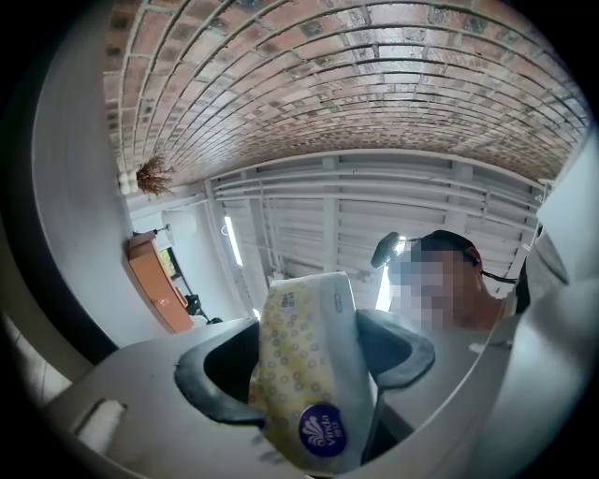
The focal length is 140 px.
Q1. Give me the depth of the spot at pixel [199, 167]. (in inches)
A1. 54.1

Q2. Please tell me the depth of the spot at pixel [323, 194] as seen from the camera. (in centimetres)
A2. 172.7

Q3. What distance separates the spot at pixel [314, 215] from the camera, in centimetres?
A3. 229.1

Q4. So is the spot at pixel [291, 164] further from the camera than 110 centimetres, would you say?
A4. Yes.

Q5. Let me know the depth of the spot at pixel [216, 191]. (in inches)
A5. 114.5

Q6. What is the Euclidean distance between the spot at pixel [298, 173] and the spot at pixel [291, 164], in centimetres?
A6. 61.1

